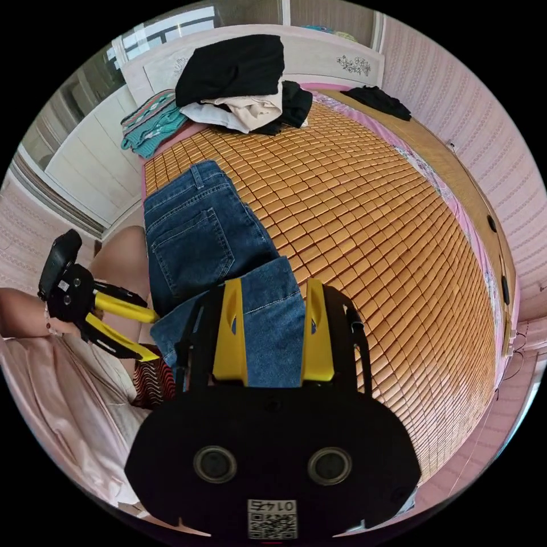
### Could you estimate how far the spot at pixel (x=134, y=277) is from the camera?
Close to 30.2 cm.

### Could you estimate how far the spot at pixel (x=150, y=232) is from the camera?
Close to 26.2 cm.

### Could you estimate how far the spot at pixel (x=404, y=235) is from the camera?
Close to 30.6 cm.

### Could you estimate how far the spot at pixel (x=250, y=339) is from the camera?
Close to 23.4 cm.

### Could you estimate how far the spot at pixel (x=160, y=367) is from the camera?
Close to 36.5 cm.

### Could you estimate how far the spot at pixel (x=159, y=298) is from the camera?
Close to 25.4 cm.

